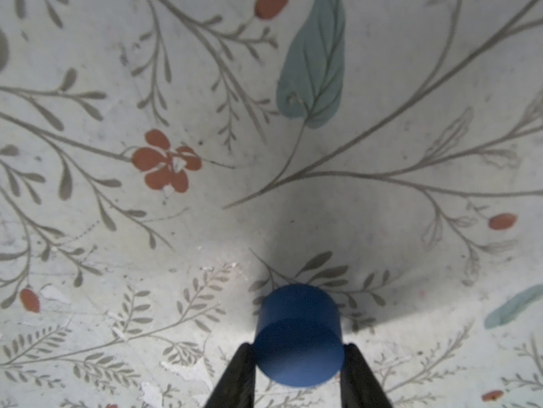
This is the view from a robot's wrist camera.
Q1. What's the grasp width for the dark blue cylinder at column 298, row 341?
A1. Around 2.7 centimetres, I'd say.

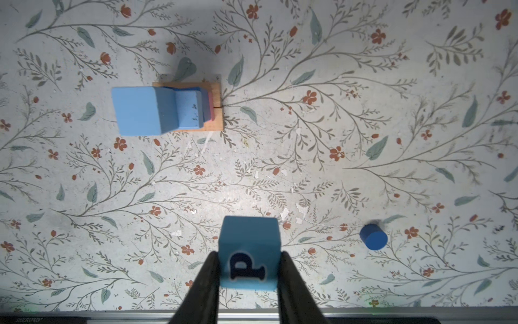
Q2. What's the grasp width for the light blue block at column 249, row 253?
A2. Around 2.8 centimetres, I'd say.

